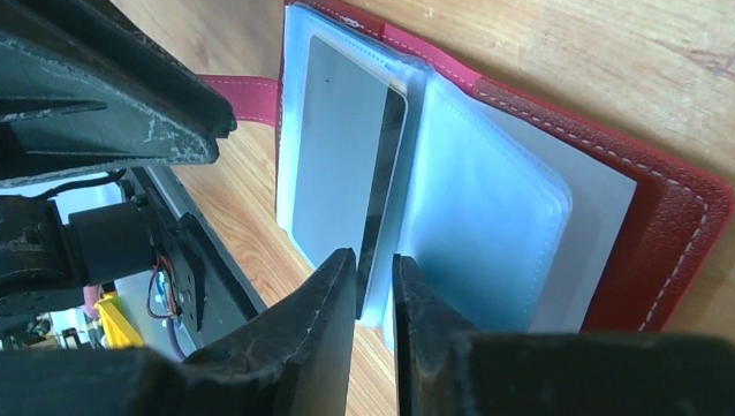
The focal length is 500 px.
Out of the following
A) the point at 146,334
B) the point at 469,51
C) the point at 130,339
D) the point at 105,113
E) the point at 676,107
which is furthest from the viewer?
the point at 130,339

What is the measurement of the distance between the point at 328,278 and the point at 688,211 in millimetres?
75

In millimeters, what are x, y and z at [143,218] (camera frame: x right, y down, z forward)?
(-185, 9, 419)

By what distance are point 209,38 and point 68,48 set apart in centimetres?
12.3

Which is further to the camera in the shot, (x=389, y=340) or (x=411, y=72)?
(x=389, y=340)

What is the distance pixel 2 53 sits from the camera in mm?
149

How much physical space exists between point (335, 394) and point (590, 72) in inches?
3.61

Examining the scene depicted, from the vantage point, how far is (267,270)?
272 mm

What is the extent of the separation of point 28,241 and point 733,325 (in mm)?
412

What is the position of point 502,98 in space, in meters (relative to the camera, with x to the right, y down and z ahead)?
(0.030, -0.024, 0.109)

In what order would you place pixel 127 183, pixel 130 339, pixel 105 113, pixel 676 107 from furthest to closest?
pixel 130 339
pixel 127 183
pixel 105 113
pixel 676 107

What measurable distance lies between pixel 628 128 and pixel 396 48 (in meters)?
0.07

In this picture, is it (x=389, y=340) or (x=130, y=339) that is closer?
(x=389, y=340)

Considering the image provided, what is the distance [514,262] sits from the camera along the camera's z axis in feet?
0.34

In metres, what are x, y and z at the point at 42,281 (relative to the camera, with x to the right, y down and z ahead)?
(-0.233, 0.053, 0.365)

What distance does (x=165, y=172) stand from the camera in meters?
0.43

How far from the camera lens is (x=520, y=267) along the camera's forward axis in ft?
0.34

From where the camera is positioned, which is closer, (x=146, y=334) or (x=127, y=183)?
(x=127, y=183)

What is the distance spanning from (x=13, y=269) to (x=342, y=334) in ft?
1.04

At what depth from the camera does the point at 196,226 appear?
38.0 centimetres

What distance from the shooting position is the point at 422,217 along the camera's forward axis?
136mm

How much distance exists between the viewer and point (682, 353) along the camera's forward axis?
0.107 ft

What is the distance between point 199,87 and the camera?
17.1 centimetres
